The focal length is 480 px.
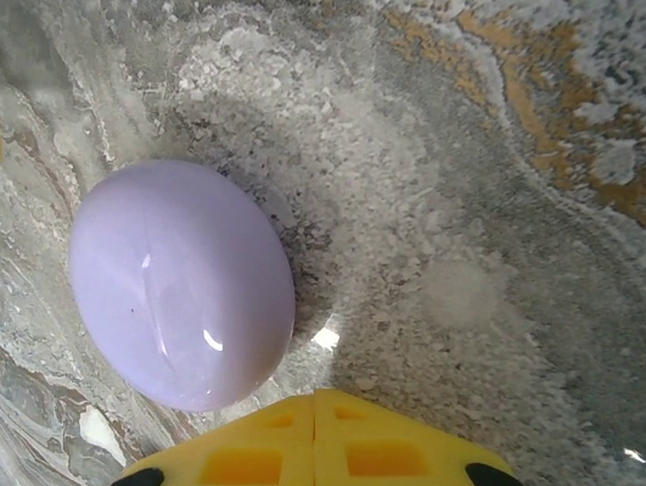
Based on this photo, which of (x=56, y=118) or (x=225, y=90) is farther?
(x=56, y=118)

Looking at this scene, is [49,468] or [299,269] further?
[49,468]

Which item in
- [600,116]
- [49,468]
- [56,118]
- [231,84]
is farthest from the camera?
[49,468]

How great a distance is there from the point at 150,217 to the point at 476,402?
63 mm

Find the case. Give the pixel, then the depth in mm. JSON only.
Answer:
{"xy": [179, 283], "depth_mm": 77}

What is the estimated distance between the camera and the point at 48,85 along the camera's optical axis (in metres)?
0.11

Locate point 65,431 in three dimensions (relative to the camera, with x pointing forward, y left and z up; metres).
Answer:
(0.160, 0.088, -0.065)

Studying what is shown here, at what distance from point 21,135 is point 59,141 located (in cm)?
1.6

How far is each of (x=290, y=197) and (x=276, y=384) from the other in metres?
0.04

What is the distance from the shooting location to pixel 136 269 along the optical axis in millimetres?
80

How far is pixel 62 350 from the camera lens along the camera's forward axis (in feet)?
0.47

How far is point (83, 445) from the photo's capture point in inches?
6.12

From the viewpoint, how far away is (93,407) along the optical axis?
0.14 m

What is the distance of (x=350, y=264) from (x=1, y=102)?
10.5 centimetres

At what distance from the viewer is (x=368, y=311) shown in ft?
0.28

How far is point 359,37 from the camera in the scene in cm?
7.2

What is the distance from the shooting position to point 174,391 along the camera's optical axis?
0.09m

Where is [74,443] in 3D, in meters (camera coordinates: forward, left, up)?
(0.159, 0.084, -0.068)
